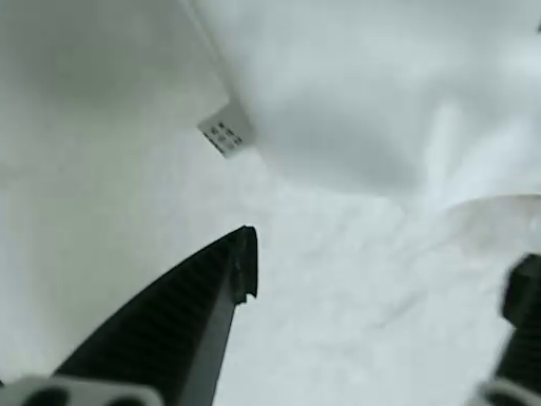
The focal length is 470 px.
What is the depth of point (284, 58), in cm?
15.2
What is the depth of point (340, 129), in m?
0.163
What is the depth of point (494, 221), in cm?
17.8
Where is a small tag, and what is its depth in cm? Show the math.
Pixel: (228, 131)
Opposite edges: (216, 112), (240, 149)
Apparent size = √((240 − 216)² + (149 − 112)²) = 44 px
True size ≈ 1.5 cm
Distance from the camera = focal length × true size ÷ apparent size = 470 × 1.5 ÷ 44 = 16.0 cm
